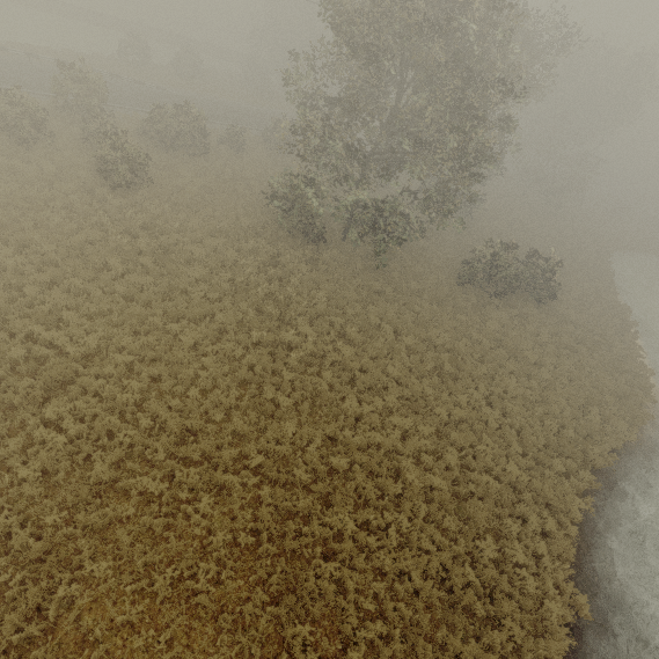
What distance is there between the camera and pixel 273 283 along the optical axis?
57.1ft

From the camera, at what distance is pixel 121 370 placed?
1203cm

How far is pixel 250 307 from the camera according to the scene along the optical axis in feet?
51.9

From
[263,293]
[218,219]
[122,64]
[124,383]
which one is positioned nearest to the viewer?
[124,383]

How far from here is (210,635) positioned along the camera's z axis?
317 inches

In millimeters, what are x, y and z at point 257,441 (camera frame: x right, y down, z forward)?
(-2311, 3625, 11779)

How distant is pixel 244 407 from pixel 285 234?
12.5 metres

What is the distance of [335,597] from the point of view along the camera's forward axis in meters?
9.34

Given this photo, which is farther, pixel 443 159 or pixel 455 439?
pixel 443 159

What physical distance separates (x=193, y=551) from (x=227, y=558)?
857 mm

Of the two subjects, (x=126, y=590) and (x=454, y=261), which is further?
(x=454, y=261)

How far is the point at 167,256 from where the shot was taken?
16841 millimetres

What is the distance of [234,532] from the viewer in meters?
9.53

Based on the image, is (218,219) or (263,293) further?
(218,219)

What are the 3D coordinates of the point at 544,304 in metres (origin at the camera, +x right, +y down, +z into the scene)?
(14.71, -1.70, 25.61)

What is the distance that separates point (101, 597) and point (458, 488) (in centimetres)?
1061

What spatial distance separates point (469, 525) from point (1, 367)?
15480 mm

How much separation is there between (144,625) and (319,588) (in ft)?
13.3

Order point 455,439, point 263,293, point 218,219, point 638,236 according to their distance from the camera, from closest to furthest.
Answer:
point 455,439
point 263,293
point 218,219
point 638,236

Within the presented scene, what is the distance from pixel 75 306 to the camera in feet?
45.0
